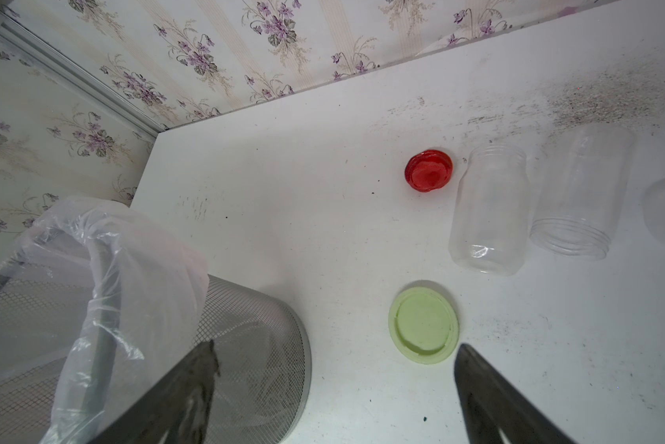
Prompt: In the direction the gripper is pointing, how far off is the pink-lined bin located at (x=246, y=341), in inches?
Response: 4.7 inches

Prompt: Which side of the fingers is the pink-lined bin located at (x=246, y=341) on, and how far over, in inches?
Response: left by 3.5 inches

